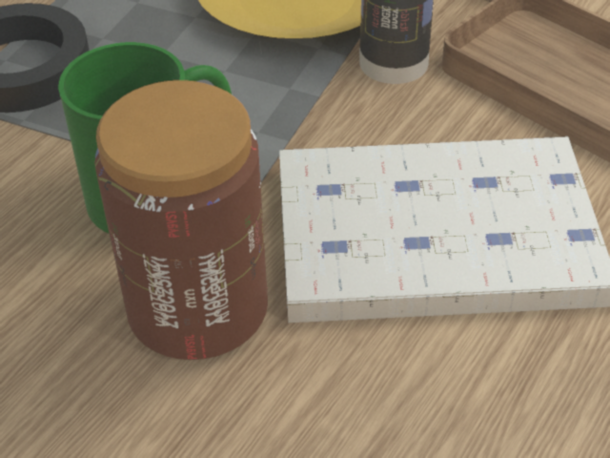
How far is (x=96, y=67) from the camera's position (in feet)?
2.271

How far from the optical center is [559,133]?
0.778 meters

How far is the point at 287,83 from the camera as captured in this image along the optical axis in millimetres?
825

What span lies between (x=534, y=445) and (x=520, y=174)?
0.205 m

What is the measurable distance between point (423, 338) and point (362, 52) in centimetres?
27.1

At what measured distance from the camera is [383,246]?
2.223ft

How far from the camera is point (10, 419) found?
0.613m

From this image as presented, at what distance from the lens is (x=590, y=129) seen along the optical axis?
0.755 meters

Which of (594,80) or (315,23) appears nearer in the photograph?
(594,80)

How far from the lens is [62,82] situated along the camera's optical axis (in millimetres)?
662

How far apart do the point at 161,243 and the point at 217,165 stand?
2.20 inches

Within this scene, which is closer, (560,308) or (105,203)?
(105,203)

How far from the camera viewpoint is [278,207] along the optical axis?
732mm

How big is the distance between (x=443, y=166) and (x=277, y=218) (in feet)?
0.393

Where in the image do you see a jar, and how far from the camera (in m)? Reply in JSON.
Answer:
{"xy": [185, 217], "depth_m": 0.547}

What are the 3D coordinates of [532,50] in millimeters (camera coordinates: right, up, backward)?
(183, 144, -848)

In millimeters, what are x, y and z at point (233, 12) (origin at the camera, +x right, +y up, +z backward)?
(-59, 179, -875)

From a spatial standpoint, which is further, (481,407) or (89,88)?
(89,88)
